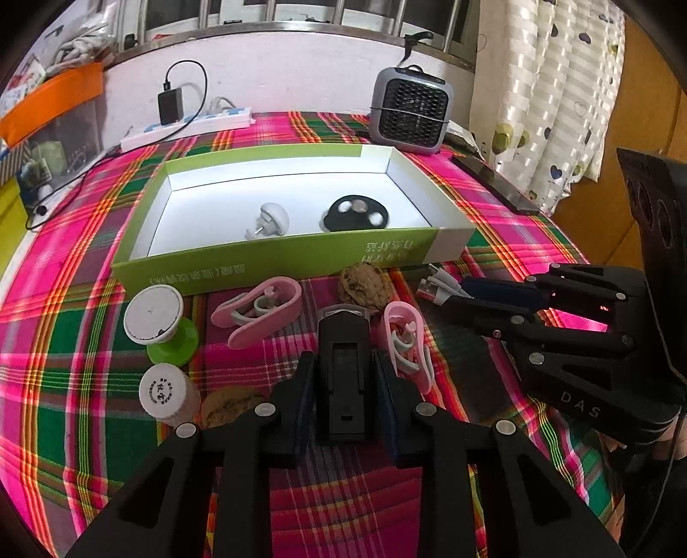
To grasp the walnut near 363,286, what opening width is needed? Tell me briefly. Maybe 0.024 m.
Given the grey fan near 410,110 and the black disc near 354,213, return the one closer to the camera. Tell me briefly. Going with the black disc.
